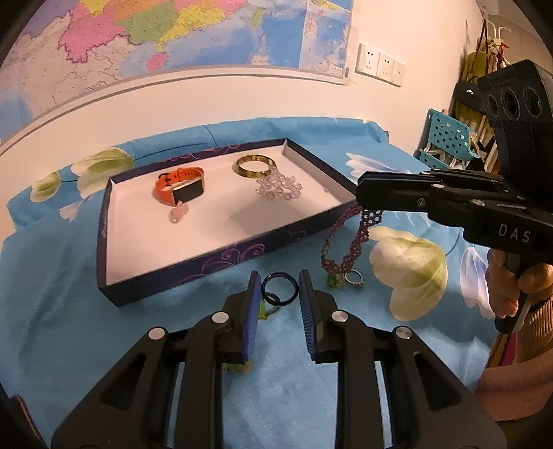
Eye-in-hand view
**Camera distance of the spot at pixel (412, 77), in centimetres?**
I'd say 51.3 centimetres.

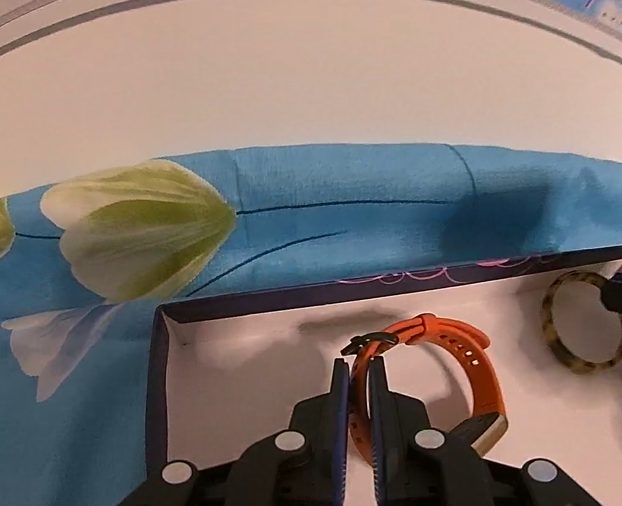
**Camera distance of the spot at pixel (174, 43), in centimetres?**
I'd say 15.3 centimetres.

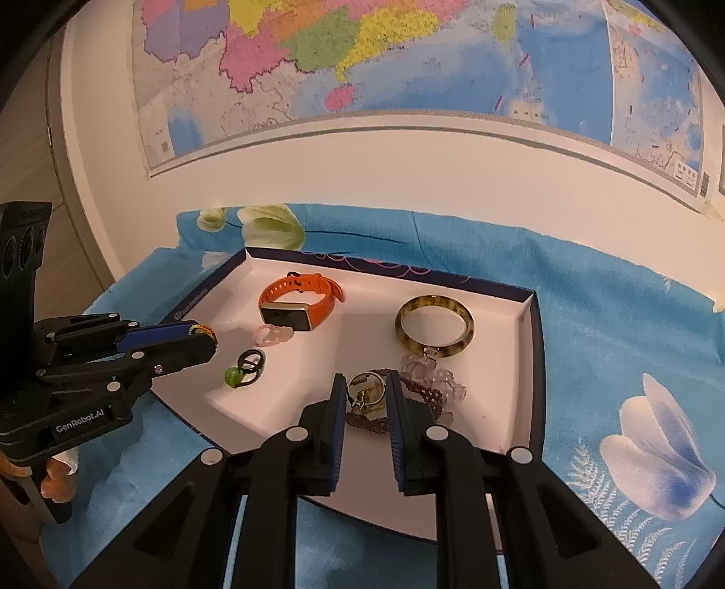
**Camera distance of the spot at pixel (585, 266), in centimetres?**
I'd say 21.1 centimetres.

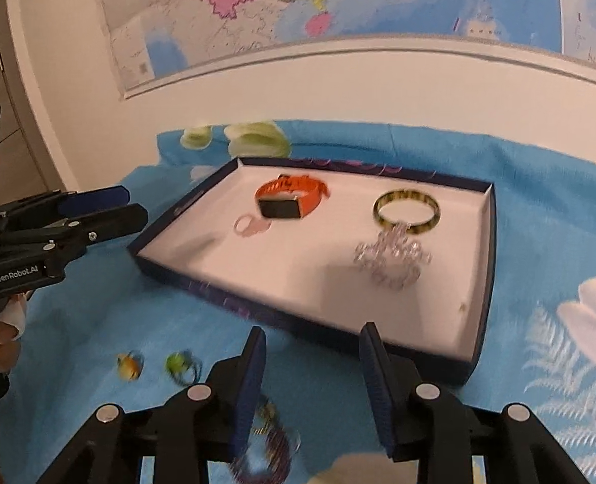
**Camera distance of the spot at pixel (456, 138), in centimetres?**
I'd say 29.9 centimetres.

